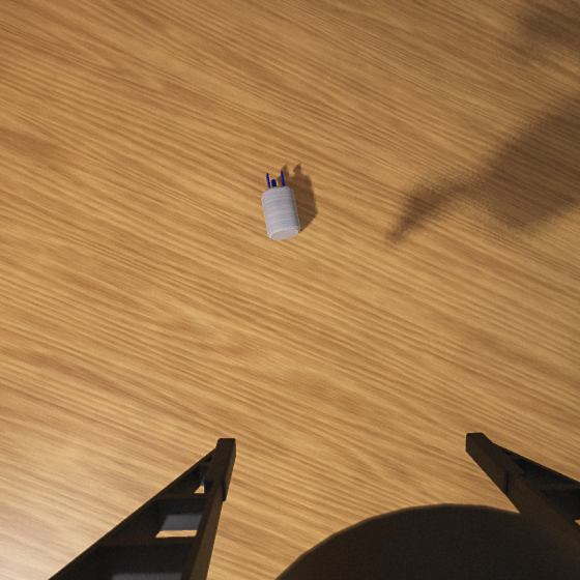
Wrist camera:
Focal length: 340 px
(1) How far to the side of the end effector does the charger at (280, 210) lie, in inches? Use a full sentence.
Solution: The left-right offset of the charger at (280, 210) with respect to the end effector is 1.2 inches to the left.
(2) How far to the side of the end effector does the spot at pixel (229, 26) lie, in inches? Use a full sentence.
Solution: The left-right offset of the spot at pixel (229, 26) with respect to the end effector is 3.2 inches to the left.
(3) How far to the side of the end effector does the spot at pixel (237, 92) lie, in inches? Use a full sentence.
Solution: The left-right offset of the spot at pixel (237, 92) with respect to the end effector is 2.8 inches to the left.
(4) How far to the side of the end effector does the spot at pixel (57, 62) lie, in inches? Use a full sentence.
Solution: The left-right offset of the spot at pixel (57, 62) with respect to the end effector is 9.2 inches to the left.
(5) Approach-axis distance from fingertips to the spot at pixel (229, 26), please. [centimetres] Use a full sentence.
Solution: Projected onto the approach axis, the distance from the fingertips to the spot at pixel (229, 26) comes to 25.0 centimetres.
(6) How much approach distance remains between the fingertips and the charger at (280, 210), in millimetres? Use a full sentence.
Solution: The axial distance from the jaws to the charger at (280, 210) is 164 millimetres.
